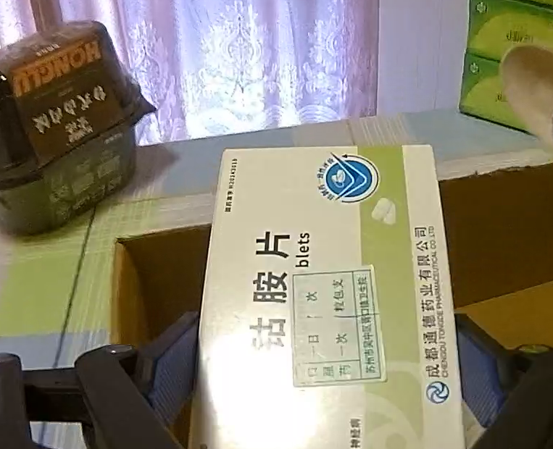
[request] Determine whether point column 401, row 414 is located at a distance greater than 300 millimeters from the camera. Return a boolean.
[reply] False
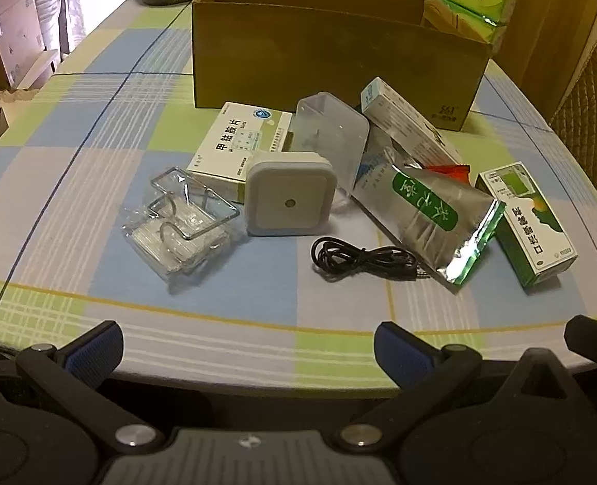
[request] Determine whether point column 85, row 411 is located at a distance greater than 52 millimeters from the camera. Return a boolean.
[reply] True
